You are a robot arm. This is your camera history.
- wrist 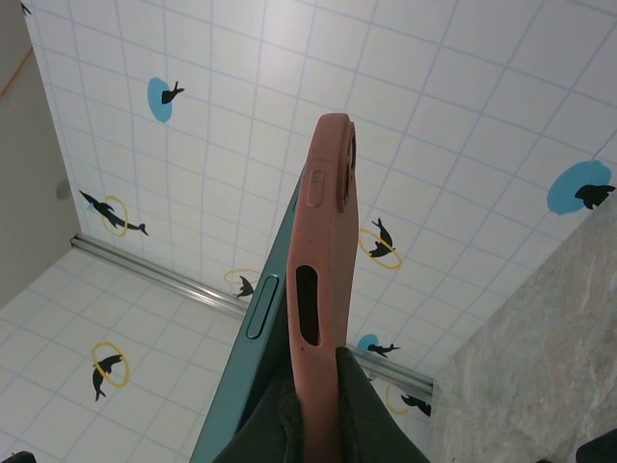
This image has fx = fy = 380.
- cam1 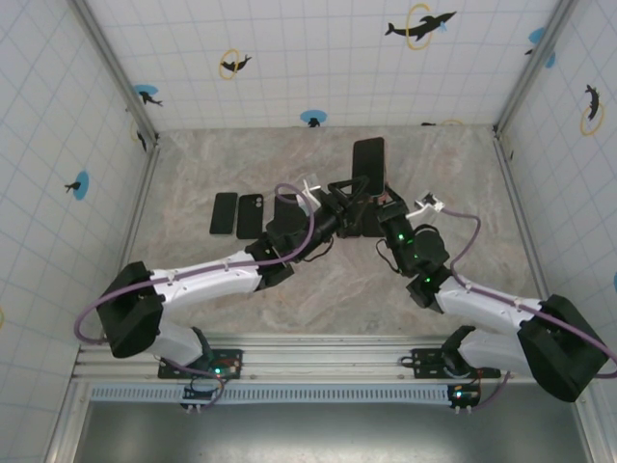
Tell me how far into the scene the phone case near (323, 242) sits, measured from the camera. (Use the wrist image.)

0.088 m or so.

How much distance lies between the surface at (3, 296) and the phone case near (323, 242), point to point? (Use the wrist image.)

Just about 2.488 m.

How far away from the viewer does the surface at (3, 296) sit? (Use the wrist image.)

The depth is 1.949 m.

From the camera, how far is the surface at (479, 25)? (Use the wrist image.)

Depth: 0.436 m.

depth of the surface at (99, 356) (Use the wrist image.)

0.790 m from the camera.

